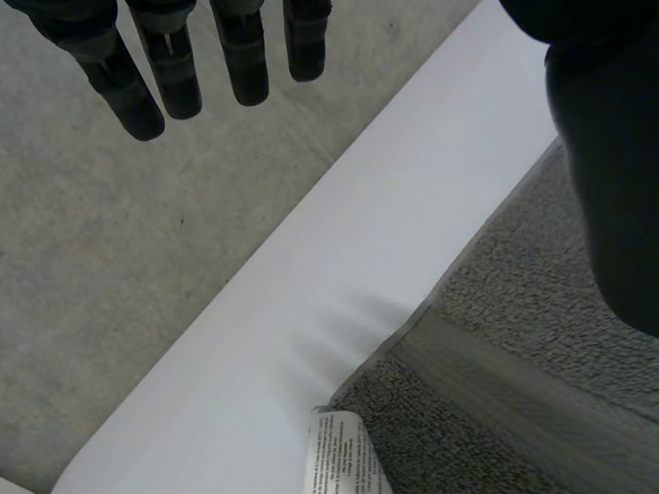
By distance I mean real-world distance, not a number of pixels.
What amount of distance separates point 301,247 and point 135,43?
12.20 inches

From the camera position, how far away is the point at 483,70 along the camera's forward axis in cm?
50.5

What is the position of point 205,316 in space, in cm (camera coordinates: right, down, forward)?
(-15.8, 8.9, 56.1)

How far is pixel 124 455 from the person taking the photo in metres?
0.436

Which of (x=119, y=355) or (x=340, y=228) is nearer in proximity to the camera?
(x=340, y=228)

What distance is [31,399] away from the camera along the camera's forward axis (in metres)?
0.506

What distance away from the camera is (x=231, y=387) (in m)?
0.385

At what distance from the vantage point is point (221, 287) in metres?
0.592

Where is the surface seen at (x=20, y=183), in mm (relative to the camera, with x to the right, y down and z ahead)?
(-341, -71, 479)

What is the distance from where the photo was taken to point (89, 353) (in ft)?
1.737

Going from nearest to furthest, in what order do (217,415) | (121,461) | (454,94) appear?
(217,415) < (121,461) < (454,94)

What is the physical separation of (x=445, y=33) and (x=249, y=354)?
591 mm

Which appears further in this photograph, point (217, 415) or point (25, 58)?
point (25, 58)

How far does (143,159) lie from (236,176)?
0.116m

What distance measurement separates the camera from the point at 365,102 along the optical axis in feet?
2.165

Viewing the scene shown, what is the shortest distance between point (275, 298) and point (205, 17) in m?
0.364

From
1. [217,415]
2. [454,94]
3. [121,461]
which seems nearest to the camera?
[217,415]

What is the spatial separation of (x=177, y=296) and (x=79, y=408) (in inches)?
7.02

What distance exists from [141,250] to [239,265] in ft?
0.415

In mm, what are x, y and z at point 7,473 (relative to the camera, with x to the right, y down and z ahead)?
(-375, 264, 501)

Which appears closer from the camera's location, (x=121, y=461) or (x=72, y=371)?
(x=121, y=461)

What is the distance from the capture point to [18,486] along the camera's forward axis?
19.57 inches

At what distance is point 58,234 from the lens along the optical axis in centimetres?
50.1
